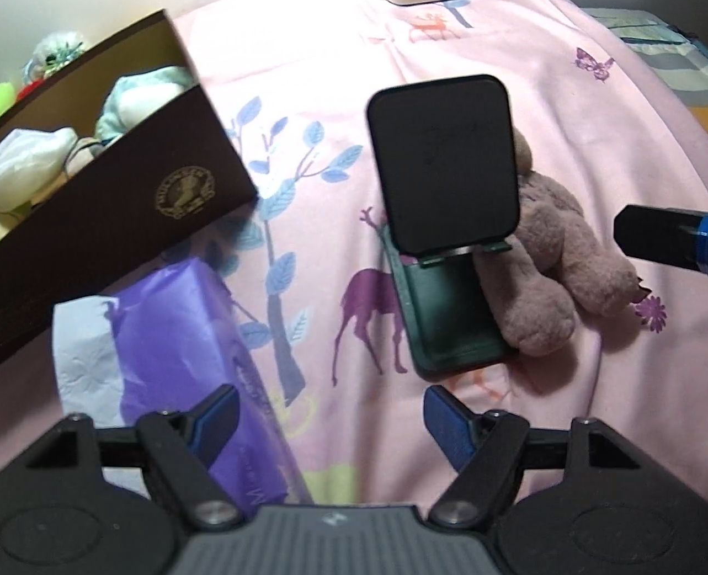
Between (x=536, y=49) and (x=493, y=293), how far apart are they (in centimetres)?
32.0

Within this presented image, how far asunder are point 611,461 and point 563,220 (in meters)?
0.194

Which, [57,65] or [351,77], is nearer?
[351,77]

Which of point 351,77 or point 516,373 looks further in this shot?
point 351,77

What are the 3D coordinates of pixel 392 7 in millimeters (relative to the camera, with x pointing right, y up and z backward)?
(51, 353, -430)

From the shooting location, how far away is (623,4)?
0.632m

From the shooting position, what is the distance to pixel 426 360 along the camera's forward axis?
0.767 ft

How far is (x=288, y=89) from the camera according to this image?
0.372m

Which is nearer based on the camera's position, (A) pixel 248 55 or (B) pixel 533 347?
(B) pixel 533 347

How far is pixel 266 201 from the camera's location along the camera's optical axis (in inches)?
12.22

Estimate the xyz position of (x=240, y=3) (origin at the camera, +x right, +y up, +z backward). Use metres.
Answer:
(-0.166, 0.429, -0.494)

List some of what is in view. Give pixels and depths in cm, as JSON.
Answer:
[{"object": "brown cardboard box", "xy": [104, 234], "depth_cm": 24.6}, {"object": "purple tissue pack", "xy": [193, 334], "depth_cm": 19.5}]

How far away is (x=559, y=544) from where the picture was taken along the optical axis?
48mm

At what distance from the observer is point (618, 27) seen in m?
0.569

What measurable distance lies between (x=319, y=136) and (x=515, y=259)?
0.202 m

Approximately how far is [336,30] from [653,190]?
14.79 inches

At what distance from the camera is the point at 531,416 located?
0.210 meters

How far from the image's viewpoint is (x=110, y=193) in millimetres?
223
